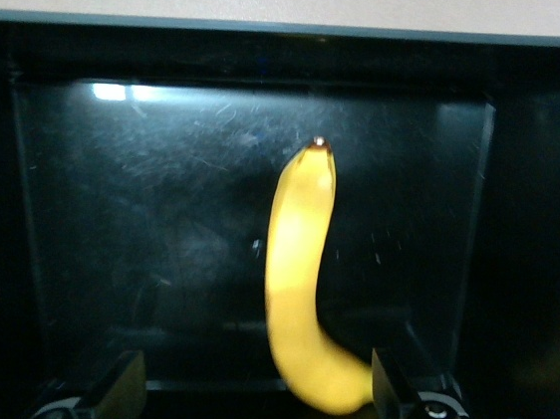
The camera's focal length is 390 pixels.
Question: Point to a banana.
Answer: (302, 269)

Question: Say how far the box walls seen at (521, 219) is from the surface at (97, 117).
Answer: 10.3 inches

